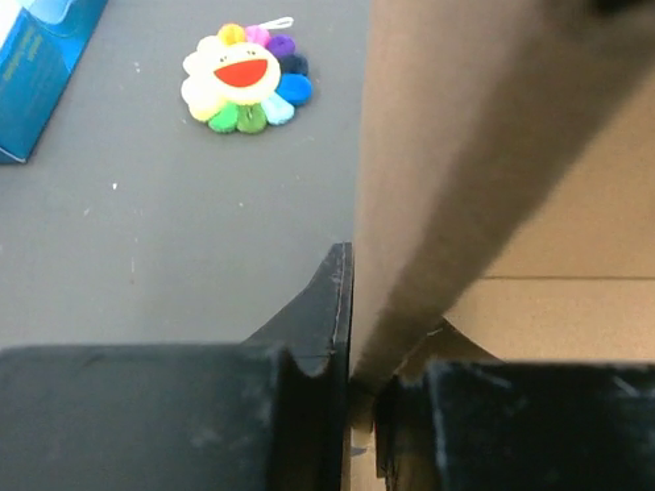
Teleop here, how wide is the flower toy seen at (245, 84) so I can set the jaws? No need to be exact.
around 70 mm

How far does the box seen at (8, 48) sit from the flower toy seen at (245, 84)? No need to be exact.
around 122 mm

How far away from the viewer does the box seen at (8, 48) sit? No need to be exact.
around 265 mm

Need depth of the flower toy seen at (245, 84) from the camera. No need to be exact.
around 282 mm

